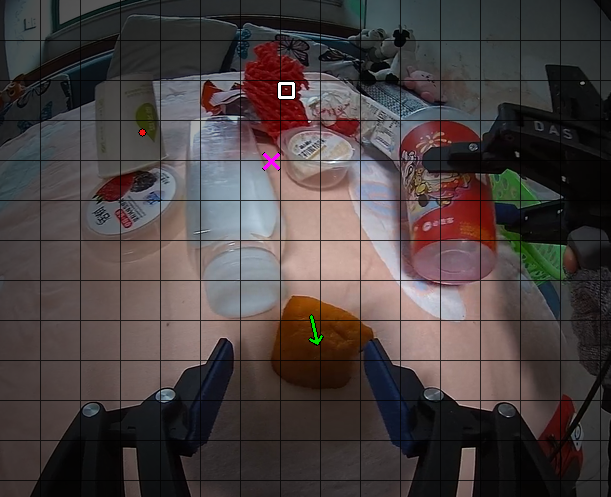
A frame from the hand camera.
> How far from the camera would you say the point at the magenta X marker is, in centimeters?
About 24.2 cm.
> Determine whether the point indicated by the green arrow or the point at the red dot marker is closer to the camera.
The point indicated by the green arrow.
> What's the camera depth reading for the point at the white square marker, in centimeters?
About 19.9 cm.
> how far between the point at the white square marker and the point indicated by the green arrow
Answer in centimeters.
About 19.6 cm.
